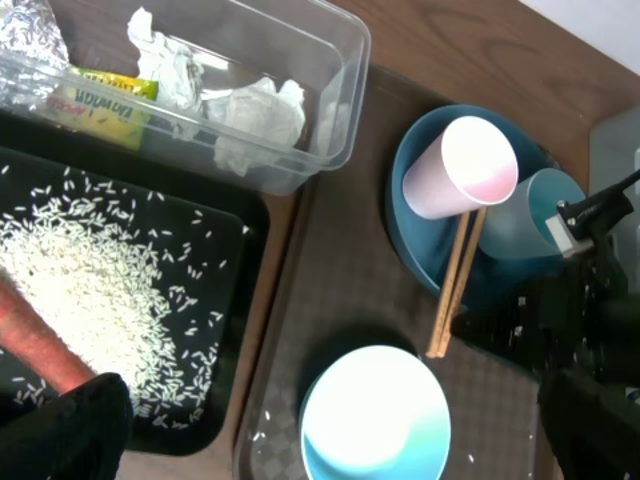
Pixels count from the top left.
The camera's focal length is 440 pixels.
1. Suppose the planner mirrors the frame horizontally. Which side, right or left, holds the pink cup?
left
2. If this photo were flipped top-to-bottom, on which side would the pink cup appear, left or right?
right
